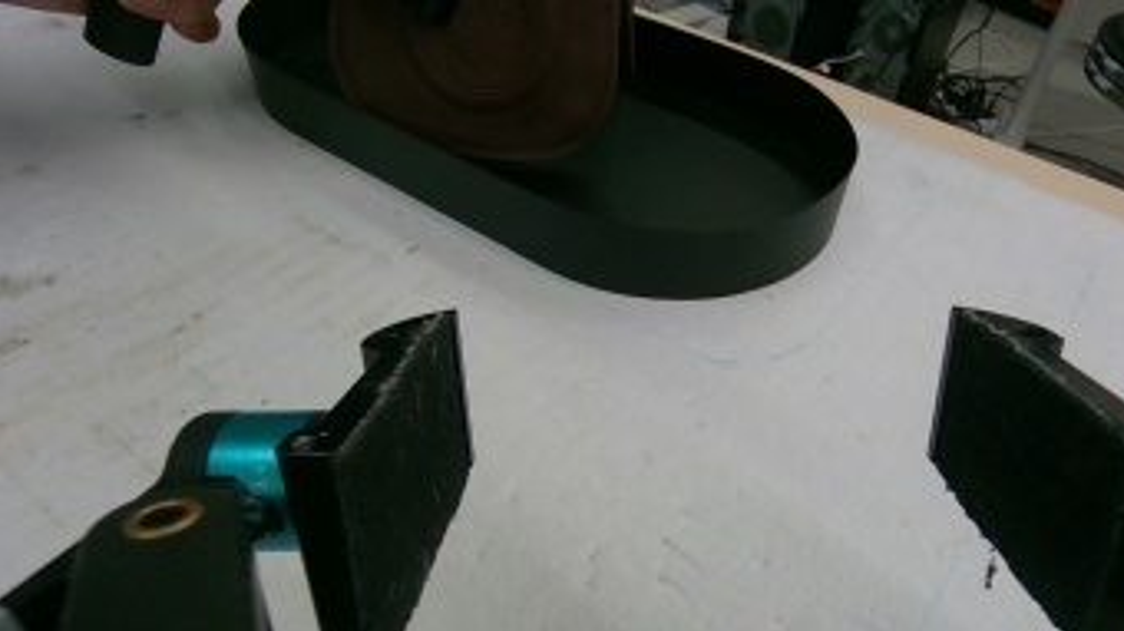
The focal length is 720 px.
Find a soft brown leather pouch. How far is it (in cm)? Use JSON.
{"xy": [487, 74], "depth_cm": 28.2}
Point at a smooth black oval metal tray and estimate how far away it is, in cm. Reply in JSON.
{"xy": [685, 209], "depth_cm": 29.8}
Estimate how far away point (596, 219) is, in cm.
24.0
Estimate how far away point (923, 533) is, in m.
0.198
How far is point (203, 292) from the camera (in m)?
0.242
